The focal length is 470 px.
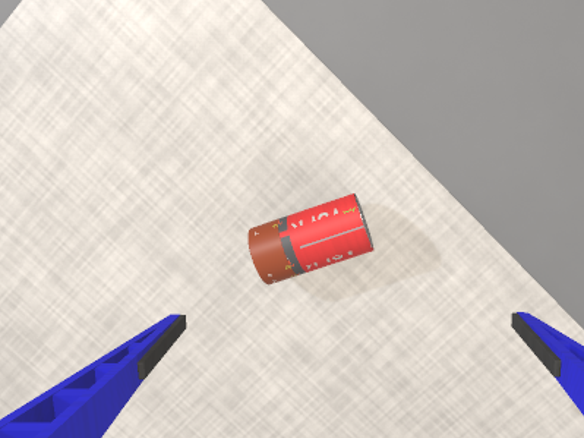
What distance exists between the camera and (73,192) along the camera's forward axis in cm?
29.3

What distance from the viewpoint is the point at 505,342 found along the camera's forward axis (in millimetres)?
266

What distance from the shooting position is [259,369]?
294 millimetres

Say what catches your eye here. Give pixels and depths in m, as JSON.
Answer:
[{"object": "battery", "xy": [309, 239], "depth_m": 0.241}]

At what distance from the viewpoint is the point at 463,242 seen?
0.856 ft

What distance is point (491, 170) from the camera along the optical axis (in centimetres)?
25.3

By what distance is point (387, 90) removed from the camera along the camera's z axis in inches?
10.06
